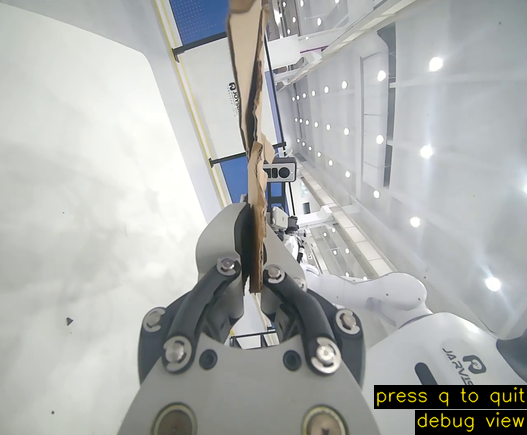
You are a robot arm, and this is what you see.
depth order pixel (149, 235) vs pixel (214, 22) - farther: pixel (214, 22)
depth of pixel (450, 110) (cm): 296.4
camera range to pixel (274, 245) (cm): 10.8
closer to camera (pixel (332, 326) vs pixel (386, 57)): pixel (332, 326)
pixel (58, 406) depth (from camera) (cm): 15.6
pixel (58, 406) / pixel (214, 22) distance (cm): 323.3
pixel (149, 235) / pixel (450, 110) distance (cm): 472.0
